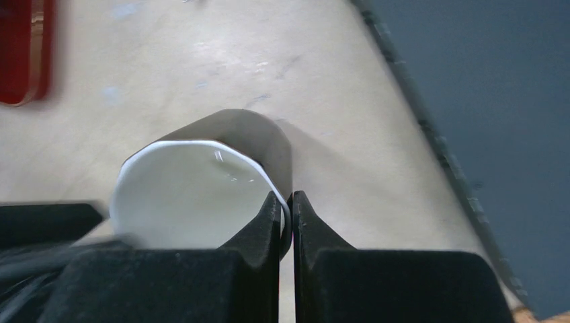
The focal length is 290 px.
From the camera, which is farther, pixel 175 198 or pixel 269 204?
pixel 175 198

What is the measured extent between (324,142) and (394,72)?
2.76 inches

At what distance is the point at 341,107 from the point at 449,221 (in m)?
0.121

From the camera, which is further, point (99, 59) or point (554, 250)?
point (99, 59)

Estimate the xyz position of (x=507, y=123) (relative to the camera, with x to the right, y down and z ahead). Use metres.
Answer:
(0.125, -0.025, 0.166)

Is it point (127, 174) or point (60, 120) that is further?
point (60, 120)

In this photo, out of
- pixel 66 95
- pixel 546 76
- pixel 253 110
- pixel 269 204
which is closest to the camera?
pixel 269 204

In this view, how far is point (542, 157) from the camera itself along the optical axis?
0.166m

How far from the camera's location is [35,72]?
0.247m

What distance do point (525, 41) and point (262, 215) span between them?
0.171 m

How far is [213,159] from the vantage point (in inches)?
7.71

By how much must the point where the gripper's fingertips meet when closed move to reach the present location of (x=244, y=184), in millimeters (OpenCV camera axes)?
(-31, -3, 57)

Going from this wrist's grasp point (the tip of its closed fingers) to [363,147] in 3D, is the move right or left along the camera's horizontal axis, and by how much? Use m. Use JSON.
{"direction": "right", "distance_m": 0.058}

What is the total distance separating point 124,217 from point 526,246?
227 millimetres

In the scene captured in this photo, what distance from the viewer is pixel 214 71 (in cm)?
23.2

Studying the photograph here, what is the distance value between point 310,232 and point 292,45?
0.170 m

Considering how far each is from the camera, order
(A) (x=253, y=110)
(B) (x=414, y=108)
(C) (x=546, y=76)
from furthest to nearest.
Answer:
(A) (x=253, y=110), (B) (x=414, y=108), (C) (x=546, y=76)

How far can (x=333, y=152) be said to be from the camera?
22.9cm

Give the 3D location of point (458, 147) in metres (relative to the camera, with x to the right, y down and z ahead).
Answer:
(0.100, -0.011, 0.173)

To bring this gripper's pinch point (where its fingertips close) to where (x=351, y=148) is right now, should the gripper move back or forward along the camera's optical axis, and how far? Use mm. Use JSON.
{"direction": "forward", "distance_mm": 76}

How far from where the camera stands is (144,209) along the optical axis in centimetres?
14.4

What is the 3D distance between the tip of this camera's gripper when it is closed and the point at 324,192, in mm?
91

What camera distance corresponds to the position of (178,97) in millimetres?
241

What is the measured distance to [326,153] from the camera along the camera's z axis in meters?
0.230

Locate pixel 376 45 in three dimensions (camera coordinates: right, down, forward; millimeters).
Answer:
(62, -87, 209)

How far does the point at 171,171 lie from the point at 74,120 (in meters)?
0.173

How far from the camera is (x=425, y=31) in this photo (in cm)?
16.4
